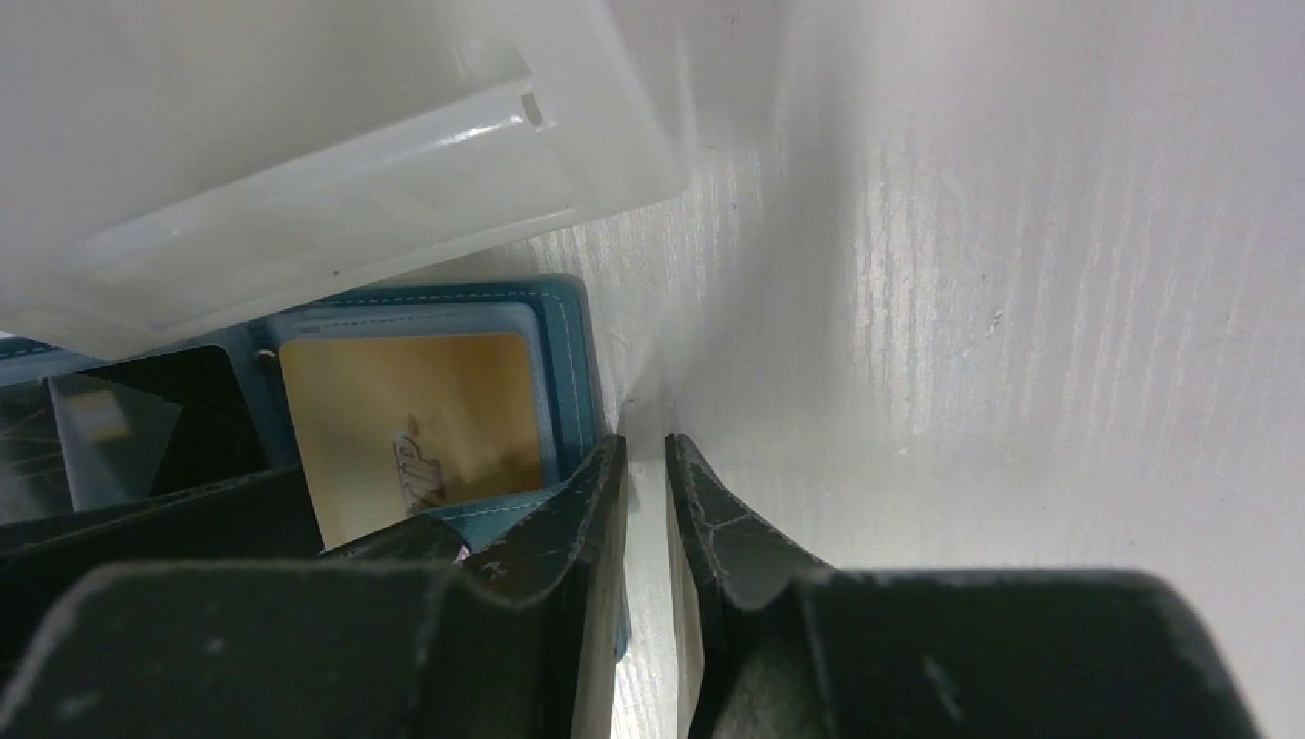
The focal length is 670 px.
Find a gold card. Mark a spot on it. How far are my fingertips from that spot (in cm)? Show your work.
Where the fingertips would meet: pixel (642, 447), depth: about 15.0 cm
Gold card: pixel (414, 404), depth: about 14.6 cm
Forward = object depth - fingertip depth = 14.6 - 15.0 = -0.4 cm
Right of the fingertips: about -5.0 cm
Down from the fingertips: about -1.0 cm
Distance = sqrt(forward^2 + right^2 + down^2) = sqrt((-0.4)^2 + (-5.0)^2 + (-1.0)^2) = 5.1 cm
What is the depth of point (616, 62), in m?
0.08
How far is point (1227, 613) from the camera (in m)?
0.15
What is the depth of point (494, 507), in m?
0.15
